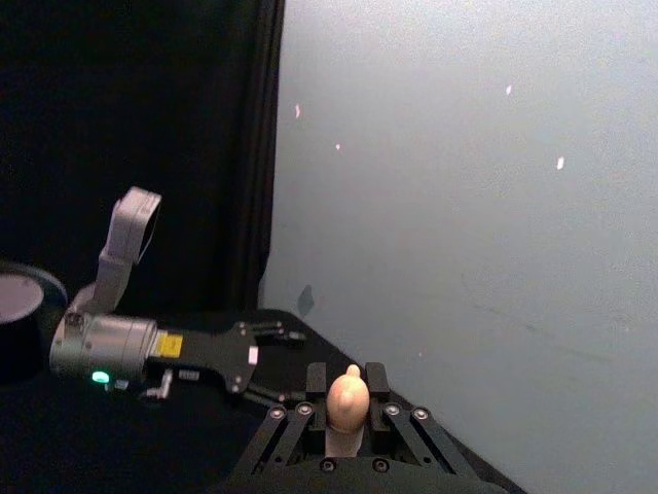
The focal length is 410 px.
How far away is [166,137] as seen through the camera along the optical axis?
89.8 centimetres

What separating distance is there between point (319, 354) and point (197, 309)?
0.42 metres

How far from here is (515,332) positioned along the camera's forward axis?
46.7 cm

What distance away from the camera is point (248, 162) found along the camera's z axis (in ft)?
3.16

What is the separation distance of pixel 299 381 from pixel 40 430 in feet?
1.09

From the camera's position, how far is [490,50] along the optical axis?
498mm

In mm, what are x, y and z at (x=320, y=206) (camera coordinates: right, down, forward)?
(-14, -83, 823)

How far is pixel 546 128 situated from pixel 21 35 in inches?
35.63

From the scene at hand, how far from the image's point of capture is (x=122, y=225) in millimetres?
278

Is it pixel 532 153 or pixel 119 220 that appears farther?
pixel 532 153

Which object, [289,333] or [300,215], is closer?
[289,333]

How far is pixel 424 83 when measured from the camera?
59.1cm

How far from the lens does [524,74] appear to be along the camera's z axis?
0.46 meters

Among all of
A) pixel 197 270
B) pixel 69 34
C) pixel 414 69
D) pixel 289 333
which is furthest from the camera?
pixel 197 270

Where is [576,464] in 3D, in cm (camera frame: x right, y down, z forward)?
(25.4, 22.1, 40.8)

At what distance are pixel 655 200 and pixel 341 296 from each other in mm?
498

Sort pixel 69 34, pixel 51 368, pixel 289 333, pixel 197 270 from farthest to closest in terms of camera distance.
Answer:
pixel 197 270 > pixel 69 34 > pixel 289 333 > pixel 51 368

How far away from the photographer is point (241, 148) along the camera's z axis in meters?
0.98

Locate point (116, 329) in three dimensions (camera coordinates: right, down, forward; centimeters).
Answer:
(-18.3, 7.2, 35.0)

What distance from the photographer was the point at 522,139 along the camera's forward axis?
461 mm

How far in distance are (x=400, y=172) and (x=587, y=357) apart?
0.35m

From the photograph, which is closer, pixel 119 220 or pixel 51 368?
pixel 119 220

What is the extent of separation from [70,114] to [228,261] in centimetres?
45.2
